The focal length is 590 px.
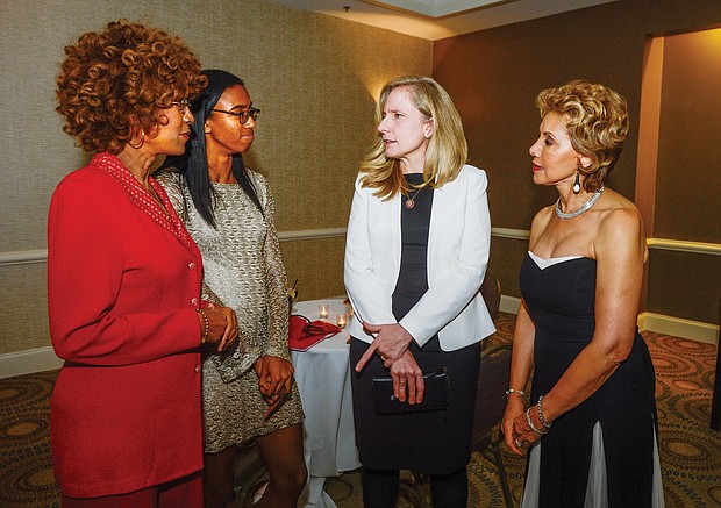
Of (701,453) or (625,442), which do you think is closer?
(625,442)

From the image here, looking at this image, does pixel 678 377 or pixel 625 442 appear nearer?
pixel 625 442

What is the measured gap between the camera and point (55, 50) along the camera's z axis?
14.6ft

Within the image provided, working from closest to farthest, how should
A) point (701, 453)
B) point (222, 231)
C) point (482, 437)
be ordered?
point (222, 231) < point (482, 437) < point (701, 453)

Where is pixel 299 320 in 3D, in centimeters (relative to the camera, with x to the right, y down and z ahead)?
(-30, 32, 286)

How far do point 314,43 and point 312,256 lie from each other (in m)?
2.19

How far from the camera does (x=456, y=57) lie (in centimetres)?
697

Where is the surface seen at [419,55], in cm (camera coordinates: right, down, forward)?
(71, -240, 712)

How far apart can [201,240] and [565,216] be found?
1.16 meters

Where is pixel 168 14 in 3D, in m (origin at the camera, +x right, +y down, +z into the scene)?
(-1.62, -2.01, 4.96)

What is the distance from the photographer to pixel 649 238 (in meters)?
5.88

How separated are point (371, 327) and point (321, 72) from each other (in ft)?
15.2

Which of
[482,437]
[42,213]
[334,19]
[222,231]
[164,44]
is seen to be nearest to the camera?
[164,44]

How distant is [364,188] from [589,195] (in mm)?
778

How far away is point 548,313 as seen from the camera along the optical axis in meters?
1.82

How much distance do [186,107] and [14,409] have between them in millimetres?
3286

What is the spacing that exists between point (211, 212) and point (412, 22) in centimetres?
513

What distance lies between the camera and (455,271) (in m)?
2.02

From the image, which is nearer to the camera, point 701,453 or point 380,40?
point 701,453

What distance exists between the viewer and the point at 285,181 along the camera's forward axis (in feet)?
19.5

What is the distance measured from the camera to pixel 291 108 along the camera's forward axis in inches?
232

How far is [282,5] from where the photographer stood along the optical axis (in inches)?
224

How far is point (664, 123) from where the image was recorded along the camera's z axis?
569cm
